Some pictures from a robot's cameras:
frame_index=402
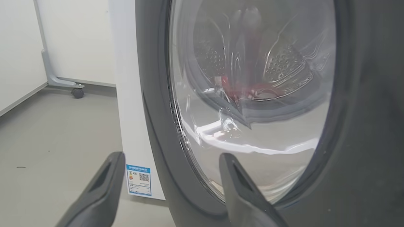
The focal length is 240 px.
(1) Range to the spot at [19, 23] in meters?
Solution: around 0.903 metres
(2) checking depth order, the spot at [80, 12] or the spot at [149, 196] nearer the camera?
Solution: the spot at [149, 196]
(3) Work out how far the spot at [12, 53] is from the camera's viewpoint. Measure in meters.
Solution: around 0.877 metres
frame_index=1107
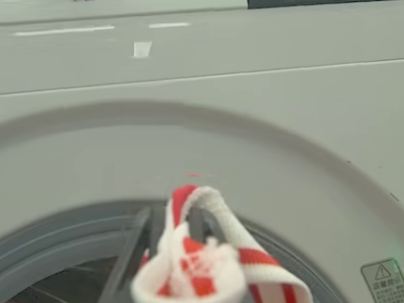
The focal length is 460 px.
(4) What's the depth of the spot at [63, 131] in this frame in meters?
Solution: around 0.253 metres
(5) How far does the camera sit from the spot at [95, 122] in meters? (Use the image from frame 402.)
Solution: around 0.978 metres
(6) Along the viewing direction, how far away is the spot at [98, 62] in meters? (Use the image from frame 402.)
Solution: around 1.091 metres
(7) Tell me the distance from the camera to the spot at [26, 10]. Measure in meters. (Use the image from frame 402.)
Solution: around 0.938 metres
